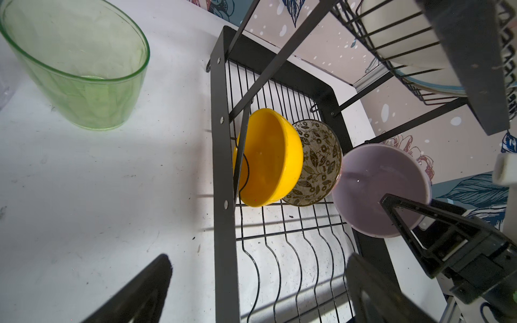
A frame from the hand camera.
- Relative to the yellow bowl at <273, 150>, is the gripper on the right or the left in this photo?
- Left.
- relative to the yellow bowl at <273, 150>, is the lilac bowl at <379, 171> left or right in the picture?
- Right.
